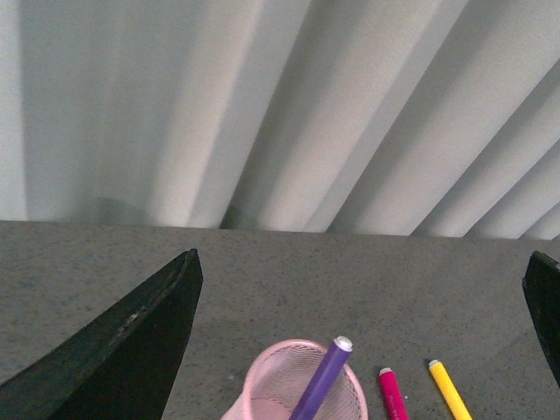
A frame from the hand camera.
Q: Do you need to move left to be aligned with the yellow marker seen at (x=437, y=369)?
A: nope
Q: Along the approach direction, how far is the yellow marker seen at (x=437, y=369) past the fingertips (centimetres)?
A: 21.4
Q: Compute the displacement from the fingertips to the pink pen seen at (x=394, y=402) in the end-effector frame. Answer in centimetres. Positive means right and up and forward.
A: 6.3, -32.1, 16.0
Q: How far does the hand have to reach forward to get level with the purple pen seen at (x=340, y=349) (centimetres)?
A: 11.1
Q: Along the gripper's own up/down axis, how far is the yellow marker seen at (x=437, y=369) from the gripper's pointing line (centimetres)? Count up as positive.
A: -34.7
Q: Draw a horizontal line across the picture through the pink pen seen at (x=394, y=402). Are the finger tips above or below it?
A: above
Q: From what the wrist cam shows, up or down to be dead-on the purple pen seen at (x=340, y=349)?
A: down
